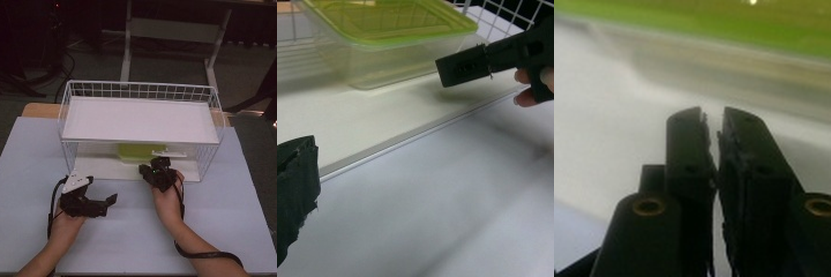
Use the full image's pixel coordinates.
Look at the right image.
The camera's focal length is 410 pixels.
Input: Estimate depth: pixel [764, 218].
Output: 7.8 centimeters
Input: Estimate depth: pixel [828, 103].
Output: 13.9 centimeters
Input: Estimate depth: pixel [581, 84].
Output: 16.7 centimeters
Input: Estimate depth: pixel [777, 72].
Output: 15.0 centimeters
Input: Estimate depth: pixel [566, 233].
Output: 15.2 centimeters
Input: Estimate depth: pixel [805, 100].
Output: 14.2 centimeters
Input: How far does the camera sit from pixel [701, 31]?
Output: 10.4 centimeters
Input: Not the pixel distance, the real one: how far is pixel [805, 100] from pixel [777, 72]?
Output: 1.6 centimeters
